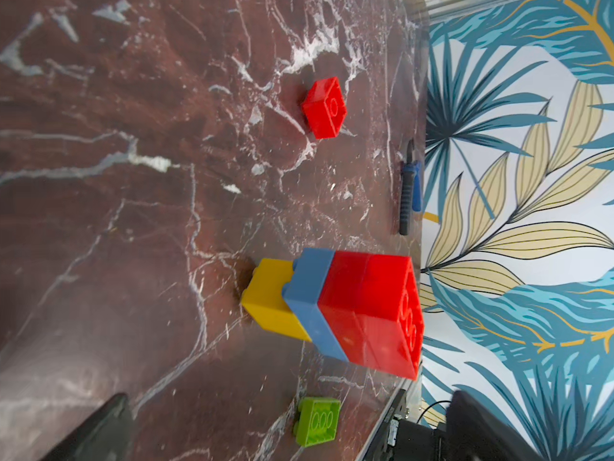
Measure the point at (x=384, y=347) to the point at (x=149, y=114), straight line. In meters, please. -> That's roughly 0.152 meters.
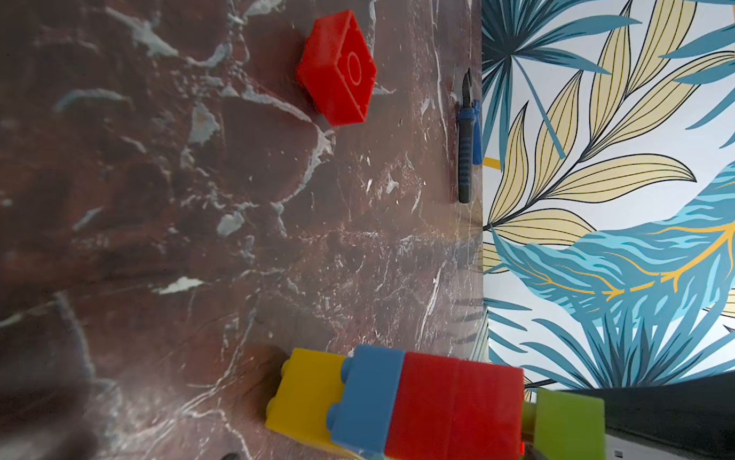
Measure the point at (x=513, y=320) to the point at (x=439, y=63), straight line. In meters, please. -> That's roughly 0.563 meters.
